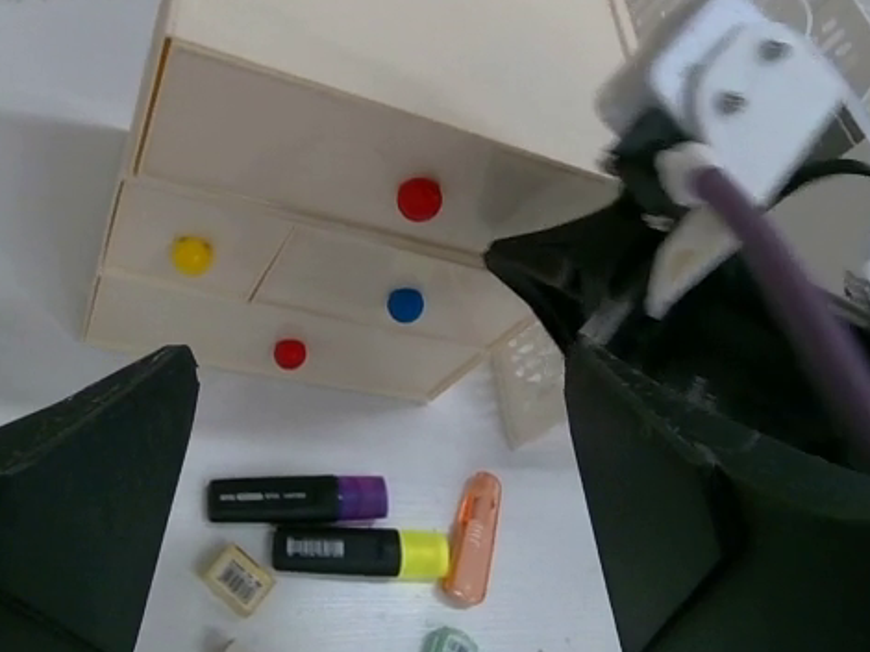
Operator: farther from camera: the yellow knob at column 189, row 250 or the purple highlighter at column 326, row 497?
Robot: purple highlighter
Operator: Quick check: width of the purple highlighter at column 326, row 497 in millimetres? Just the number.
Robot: 25
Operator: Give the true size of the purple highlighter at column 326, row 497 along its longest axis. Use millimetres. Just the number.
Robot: 105
